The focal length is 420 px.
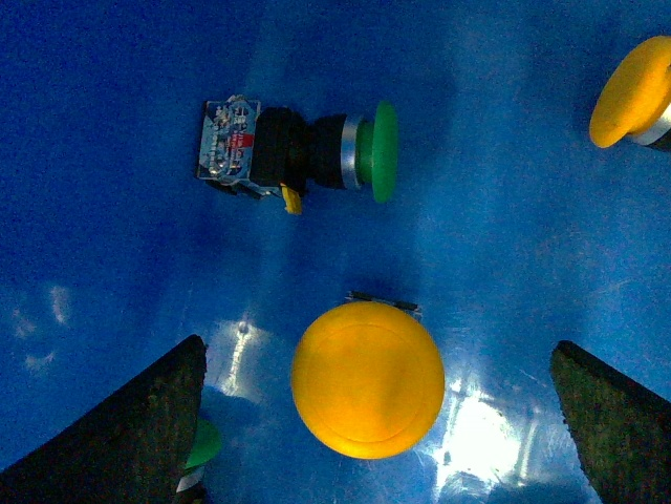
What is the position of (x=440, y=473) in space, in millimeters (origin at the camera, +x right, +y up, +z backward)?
(44, -88, -170)

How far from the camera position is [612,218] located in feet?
0.546

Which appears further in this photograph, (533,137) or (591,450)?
(533,137)

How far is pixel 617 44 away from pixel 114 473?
21.8 centimetres

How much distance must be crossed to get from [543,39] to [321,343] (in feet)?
0.531

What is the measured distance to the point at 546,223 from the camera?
0.562 feet

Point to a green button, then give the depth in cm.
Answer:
(316, 147), 15.0 cm

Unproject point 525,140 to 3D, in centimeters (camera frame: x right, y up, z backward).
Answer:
(8.0, 4.9, -17.4)

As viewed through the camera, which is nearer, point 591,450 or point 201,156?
point 591,450

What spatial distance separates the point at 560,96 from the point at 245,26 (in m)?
0.144

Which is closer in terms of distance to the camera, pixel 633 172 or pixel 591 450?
pixel 591 450

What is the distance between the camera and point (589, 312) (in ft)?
0.545

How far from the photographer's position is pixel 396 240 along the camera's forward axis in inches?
7.11

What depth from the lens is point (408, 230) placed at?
18.0cm

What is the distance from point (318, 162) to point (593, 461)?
117 mm

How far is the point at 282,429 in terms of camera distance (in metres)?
0.181

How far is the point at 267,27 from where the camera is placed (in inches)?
7.74

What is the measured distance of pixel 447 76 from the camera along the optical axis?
18.2 centimetres
